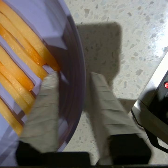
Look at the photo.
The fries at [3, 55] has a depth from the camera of 142 mm.
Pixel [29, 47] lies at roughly 134 mm from the camera.
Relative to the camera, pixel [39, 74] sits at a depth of 137 mm.
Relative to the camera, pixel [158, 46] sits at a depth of 123 mm.
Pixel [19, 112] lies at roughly 156 mm from the camera.
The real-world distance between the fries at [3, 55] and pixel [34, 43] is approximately 38 mm.
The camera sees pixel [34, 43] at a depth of 131 mm.
